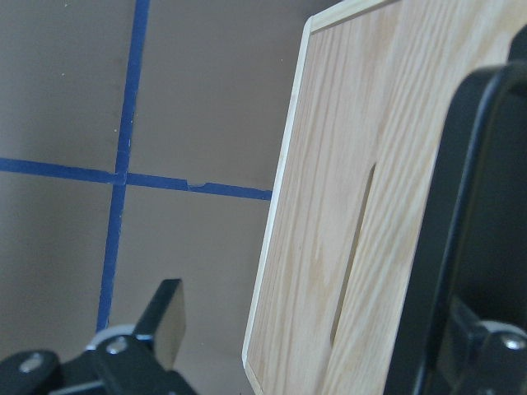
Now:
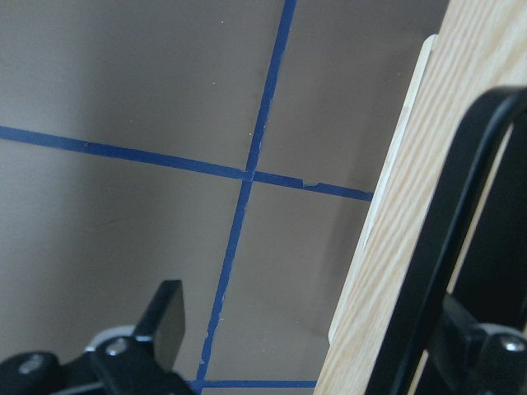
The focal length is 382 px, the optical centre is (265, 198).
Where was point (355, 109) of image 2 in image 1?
[237, 98]
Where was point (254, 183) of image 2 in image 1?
[127, 186]
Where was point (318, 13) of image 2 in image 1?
out of view
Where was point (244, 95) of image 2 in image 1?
[102, 87]
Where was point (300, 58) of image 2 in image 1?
[166, 44]
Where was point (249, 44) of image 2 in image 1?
[101, 29]
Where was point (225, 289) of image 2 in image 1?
[107, 313]
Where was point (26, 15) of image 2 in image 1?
out of view
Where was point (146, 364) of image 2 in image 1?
on the gripper
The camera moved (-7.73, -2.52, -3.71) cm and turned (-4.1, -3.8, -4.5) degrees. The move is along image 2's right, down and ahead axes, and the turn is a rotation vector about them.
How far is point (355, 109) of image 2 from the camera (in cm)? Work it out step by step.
Same point in image 1: (237, 98)
Lens distortion: small
Corrected for the turn = (237, 98) rotated by (4.1, 3.8, 4.5) degrees = (271, 67)
Shift in x = 271 - 355 = -84 px
Pixels from centre = 271 - 265 = 6 px
Depth = (focal length * move right - pixels from centre * move ahead) / shift = (382 * (-7.73) - 6 * (-3.71)) / (-84) = (-2952.86 - (-22.26)) / (-84) = -2930.6 / (-84) = 34.9 cm
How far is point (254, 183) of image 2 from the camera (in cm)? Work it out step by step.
Same point in image 1: (127, 186)
Lens distortion: small
Corrected for the turn = (127, 186) rotated by (4.1, 3.8, 4.5) degrees = (157, 149)
Shift in x = 157 - 254 = -97 px
Pixels from centre = 157 - 265 = -108 px
Depth = (focal length * move right - pixels from centre * move ahead) / shift = (382 * (-7.73) - (-108) * (-3.71)) / (-97) = (-2952.86 - 400.68) / (-97) = -3353.54 / (-97) = 34.6 cm
